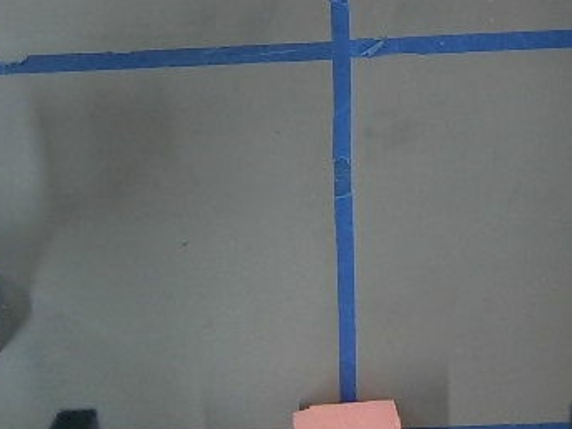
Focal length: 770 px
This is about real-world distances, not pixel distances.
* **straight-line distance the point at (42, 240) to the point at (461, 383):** 26.5 centimetres
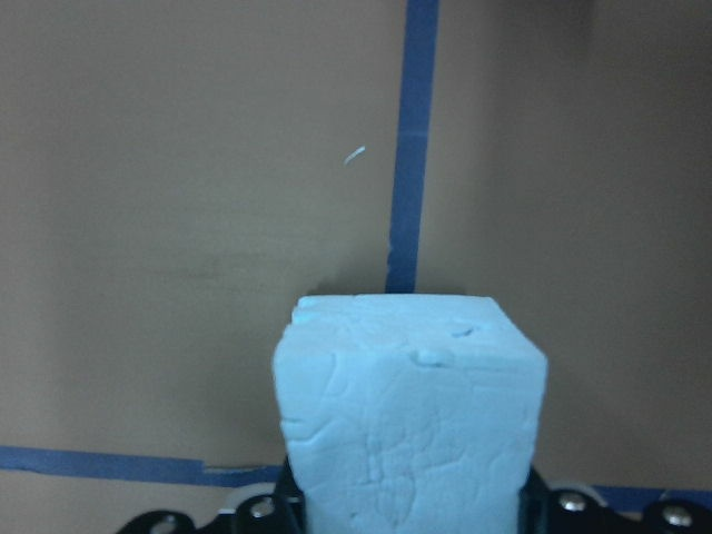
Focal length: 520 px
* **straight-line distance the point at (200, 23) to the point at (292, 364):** 11.2 centimetres
